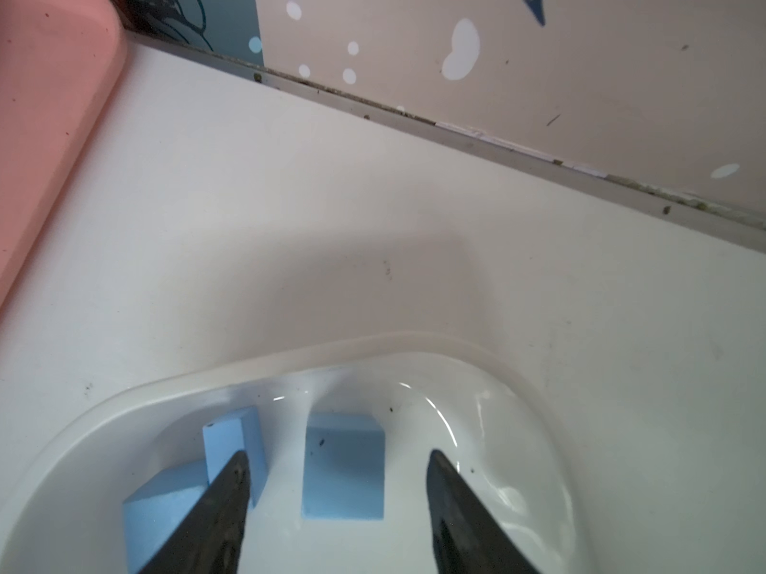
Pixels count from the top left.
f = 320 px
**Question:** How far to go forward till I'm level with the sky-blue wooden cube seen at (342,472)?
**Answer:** about 1.4 centimeters

